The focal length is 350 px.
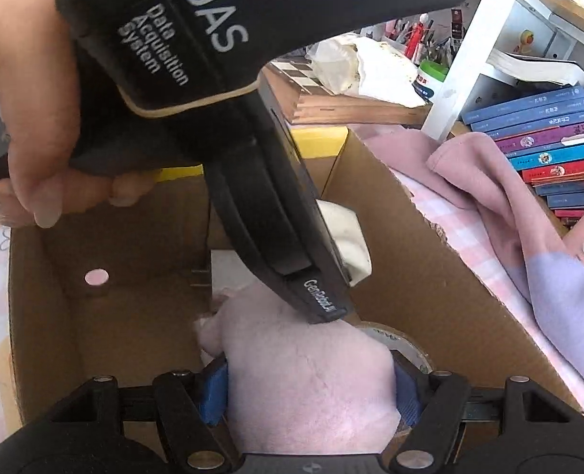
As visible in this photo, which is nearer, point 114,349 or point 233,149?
point 233,149

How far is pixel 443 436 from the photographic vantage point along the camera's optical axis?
57 millimetres

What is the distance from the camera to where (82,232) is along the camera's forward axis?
0.191 metres

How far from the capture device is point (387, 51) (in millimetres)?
435

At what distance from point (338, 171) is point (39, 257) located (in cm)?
20.8

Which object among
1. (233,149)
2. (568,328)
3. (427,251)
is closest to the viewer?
(233,149)

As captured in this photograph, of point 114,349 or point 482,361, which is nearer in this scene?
point 482,361

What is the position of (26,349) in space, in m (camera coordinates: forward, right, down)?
(0.100, -0.100, 0.039)

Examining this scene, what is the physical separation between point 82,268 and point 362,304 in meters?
0.205

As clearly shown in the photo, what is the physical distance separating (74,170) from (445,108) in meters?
0.536

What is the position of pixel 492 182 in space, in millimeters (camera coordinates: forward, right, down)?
(376, 239, -70)

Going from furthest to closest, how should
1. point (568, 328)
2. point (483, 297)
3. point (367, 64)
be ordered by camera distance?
1. point (367, 64)
2. point (568, 328)
3. point (483, 297)

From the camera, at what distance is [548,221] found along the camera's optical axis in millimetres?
341

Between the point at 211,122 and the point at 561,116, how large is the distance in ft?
1.806

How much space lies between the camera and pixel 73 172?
83 millimetres

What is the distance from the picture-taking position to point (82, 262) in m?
0.207

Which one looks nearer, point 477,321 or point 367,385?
point 367,385

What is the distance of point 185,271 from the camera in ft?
0.872

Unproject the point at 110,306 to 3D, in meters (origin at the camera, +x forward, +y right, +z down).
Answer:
(0.235, -0.135, 0.048)

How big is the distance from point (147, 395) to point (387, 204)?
18.5 cm

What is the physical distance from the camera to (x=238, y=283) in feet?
0.790

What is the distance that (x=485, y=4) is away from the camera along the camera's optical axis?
0.372m

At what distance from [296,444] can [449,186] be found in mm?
414
